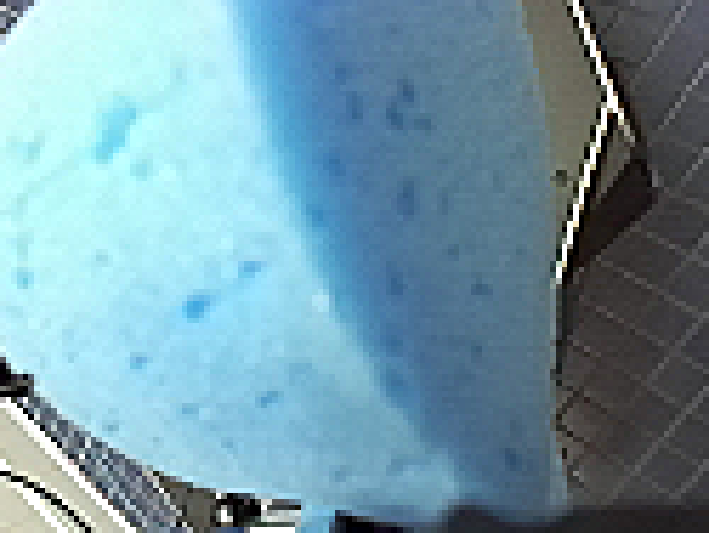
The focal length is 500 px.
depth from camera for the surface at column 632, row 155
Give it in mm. approximately 359 millimeters
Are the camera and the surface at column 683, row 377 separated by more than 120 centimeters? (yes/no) no
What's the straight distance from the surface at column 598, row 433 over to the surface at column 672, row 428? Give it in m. approximately 0.084 meters
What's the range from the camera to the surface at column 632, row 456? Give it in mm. approximately 688 millimeters
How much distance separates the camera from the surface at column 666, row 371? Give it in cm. approximately 65.9 centimeters
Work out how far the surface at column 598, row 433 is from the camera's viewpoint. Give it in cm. approximately 69.8 centimeters
